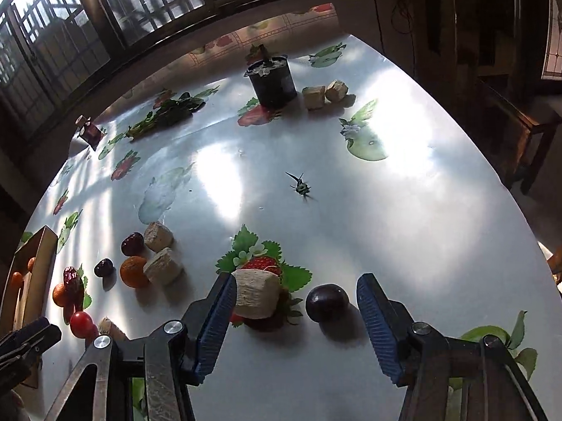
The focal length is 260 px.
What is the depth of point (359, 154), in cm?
23.8
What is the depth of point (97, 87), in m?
1.00
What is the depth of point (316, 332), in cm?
15.3
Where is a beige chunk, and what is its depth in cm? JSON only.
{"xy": [256, 294], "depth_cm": 14.9}
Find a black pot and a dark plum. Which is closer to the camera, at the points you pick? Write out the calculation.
Black pot: at (272, 84), depth ≈ 31.5 cm
Dark plum: at (326, 302), depth ≈ 14.4 cm
Depths: 14.4 < 31.5
Answer: dark plum
